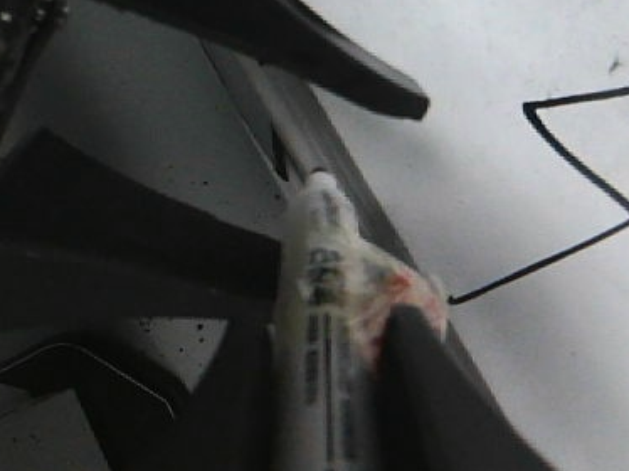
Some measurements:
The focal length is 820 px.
> Is the separation between the surface at (515, 174) and the camera under 50 centimeters?
1: Yes 2: No
1
> Which has the larger distance to the camera, the surface at (518, 283) or the surface at (394, 340)?
1: the surface at (518, 283) 2: the surface at (394, 340)
1
> What's the length of the vector from the surface at (518, 283) to the surface at (515, 174)?
1: 1.8 centimeters 2: 6.5 centimeters 3: 3.4 centimeters
3
> For my depth test, please say which of the surface at (327, 333) and the surface at (385, 12) is the farther object.
1: the surface at (327, 333) 2: the surface at (385, 12)
2
> what is distance of the surface at (473, 52) to the camera
1: 12.4 centimeters 2: 25.0 centimeters 3: 6.1 centimeters
2
> From this vantage point, how far off is the surface at (491, 243)?
1: 16.2 centimeters 2: 41.3 centimeters 3: 25.8 centimeters
3
